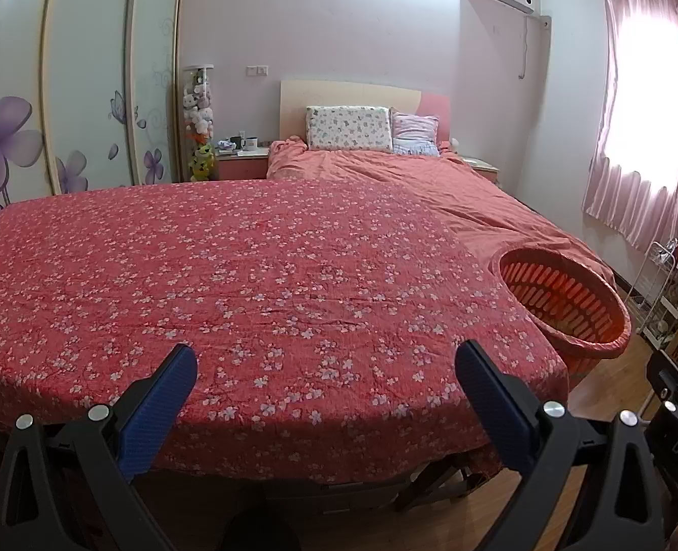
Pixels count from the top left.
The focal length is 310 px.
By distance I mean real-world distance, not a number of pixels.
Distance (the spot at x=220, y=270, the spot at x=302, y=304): 11.7 cm.
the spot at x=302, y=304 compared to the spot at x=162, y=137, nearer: The spot at x=302, y=304.
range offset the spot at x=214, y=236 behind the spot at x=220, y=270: 6.9 cm.
